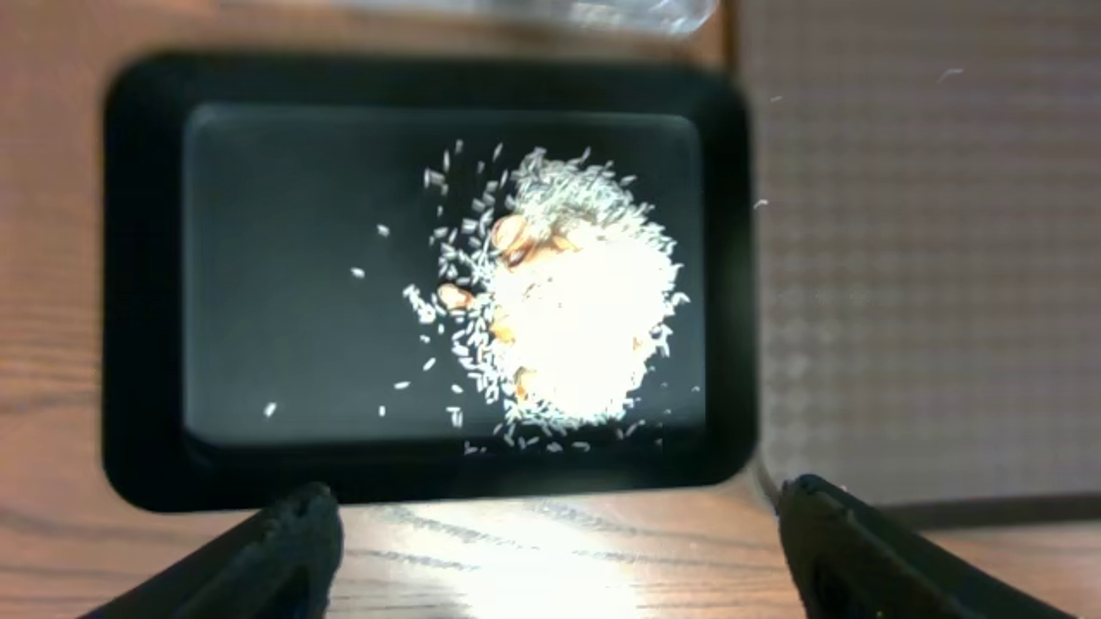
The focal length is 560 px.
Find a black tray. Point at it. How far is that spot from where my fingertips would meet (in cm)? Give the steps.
Where the fingertips would meet: pixel (549, 508), depth ≈ 9.5 cm
Black tray: pixel (155, 344), depth ≈ 24.0 cm
Forward = object depth - fingertip depth = 24.0 - 9.5 = 14.5 cm
Right of the fingertips ≈ -17.2 cm
Down from the fingertips ≈ -1.9 cm
Distance = √(forward² + right² + down²) = √(14.5² + (-17.2)² + (-1.9)²) = 22.6 cm
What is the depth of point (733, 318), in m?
0.267
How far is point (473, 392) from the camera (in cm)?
26.9
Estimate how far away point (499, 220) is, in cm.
26.6
